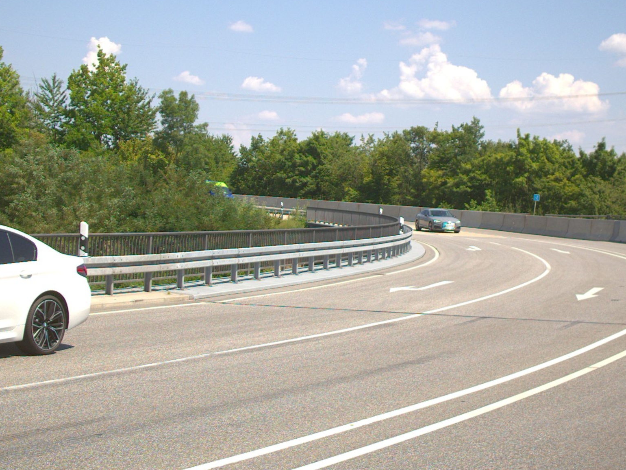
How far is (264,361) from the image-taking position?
15.5m

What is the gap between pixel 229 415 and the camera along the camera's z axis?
11228mm

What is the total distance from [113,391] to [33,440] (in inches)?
117

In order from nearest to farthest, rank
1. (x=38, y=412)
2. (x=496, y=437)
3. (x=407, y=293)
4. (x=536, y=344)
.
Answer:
1. (x=496, y=437)
2. (x=38, y=412)
3. (x=536, y=344)
4. (x=407, y=293)

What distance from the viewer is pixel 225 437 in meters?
10.1

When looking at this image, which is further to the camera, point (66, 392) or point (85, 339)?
point (85, 339)

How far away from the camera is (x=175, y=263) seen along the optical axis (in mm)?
24968

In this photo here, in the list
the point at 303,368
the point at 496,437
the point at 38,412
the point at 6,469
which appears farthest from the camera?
the point at 303,368

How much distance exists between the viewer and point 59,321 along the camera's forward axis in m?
15.3

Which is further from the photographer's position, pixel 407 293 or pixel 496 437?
pixel 407 293

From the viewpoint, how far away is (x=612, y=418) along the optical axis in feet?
38.3

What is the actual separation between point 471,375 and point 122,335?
535 centimetres

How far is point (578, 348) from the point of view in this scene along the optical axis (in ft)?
58.6

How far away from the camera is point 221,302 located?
2419 cm

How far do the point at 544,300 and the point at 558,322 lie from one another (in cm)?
525

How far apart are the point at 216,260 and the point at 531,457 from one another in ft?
57.2

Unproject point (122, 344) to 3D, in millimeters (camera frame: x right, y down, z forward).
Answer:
(-2293, 1314, 16746)

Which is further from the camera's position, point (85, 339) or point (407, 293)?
point (407, 293)

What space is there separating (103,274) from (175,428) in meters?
5.83

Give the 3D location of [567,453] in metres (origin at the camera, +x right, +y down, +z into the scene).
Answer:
(1.78, 1.51, 9.79)

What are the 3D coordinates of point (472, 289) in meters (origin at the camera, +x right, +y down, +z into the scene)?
(3.42, 1.17, 30.01)

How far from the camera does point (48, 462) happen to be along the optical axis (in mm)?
8902

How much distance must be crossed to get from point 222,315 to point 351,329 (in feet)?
7.95
